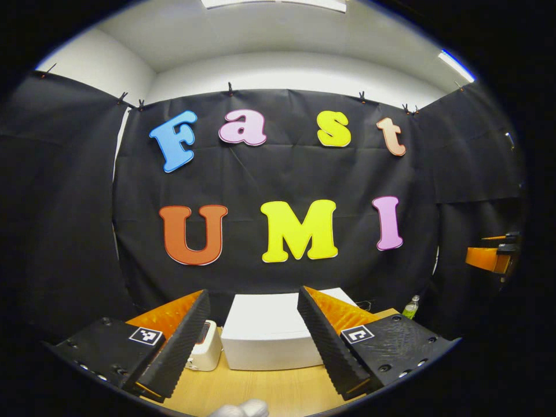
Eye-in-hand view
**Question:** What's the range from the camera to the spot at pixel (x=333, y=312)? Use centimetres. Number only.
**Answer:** 9.7

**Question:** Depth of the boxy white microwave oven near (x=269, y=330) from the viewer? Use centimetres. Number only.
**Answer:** 36.8

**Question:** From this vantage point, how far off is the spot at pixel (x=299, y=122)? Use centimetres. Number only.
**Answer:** 81.3

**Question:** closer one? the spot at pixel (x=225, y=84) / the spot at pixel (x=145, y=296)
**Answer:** spot at pixel (x=145, y=296)

